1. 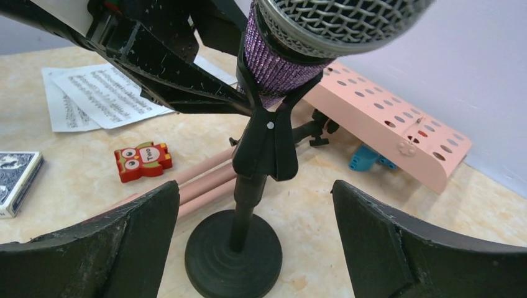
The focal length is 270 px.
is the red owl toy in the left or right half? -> left
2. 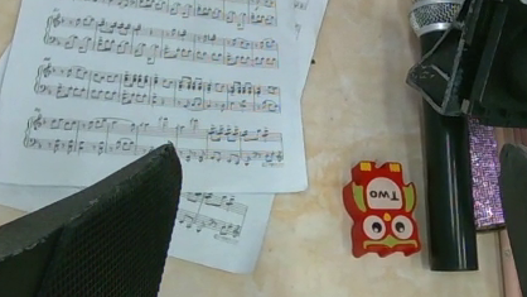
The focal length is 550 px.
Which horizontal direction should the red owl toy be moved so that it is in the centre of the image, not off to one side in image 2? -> left
